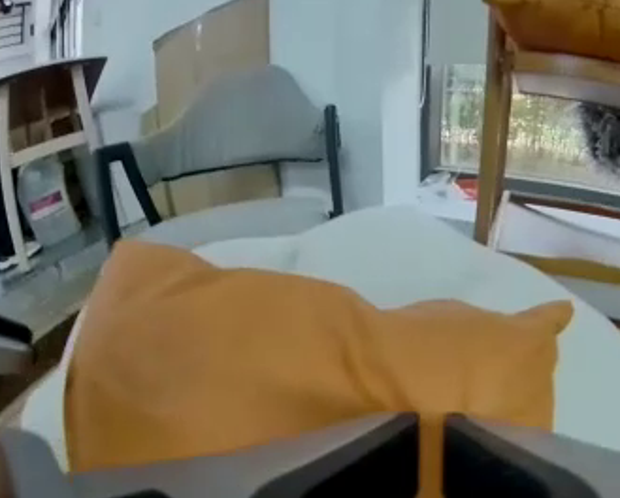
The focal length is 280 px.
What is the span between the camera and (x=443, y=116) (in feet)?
2.536

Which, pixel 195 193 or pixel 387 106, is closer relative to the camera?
pixel 387 106

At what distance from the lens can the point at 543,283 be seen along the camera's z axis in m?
0.215

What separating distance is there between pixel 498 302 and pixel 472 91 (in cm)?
75.2

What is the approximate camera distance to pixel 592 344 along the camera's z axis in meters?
0.161

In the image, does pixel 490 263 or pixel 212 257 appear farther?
pixel 212 257

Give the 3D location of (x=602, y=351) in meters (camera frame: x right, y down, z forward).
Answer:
(0.252, 0.093, 0.153)

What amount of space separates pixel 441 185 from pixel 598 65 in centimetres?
59.6

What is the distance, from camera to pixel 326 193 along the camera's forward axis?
81.5 centimetres

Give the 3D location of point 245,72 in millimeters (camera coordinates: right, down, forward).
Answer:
(-201, -470, 772)

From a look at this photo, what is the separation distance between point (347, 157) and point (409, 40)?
0.348m

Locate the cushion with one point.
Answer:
[289,349]

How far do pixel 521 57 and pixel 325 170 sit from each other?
0.615 metres

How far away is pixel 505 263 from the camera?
243 mm

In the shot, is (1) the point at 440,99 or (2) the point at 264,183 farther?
(2) the point at 264,183

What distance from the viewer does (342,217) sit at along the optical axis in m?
0.382

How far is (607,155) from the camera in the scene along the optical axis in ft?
1.059

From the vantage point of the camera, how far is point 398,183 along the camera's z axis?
0.721m
